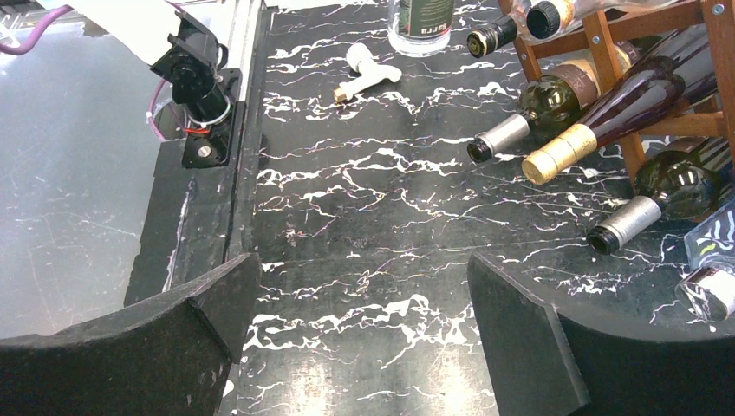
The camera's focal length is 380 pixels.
**Question:** Sweeping your eyes across the image from right to left, which do you reach first, the silver cap @ 705,289 or the gold foil cap @ 575,143?
**Answer:** the silver cap

**Question:** If the photo were rotated 360 degrees, which side would the silver cap @ 705,289 end up on, right or left?
**Answer:** right

